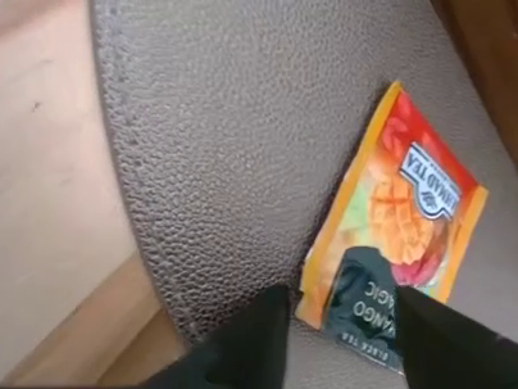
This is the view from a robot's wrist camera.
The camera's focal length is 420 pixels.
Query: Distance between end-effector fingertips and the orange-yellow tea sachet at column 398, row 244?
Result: around 2.9 centimeters
